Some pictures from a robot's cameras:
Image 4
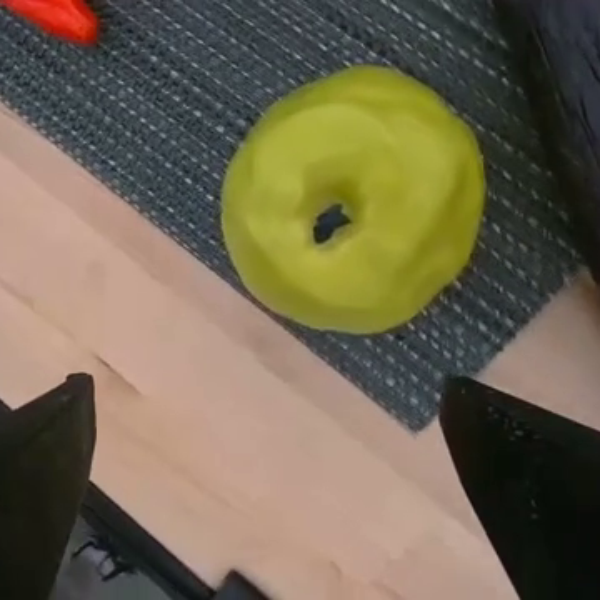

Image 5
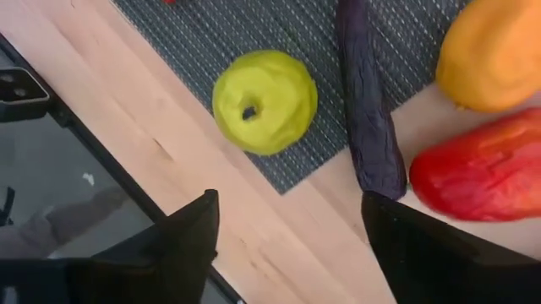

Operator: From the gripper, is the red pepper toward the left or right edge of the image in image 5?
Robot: right
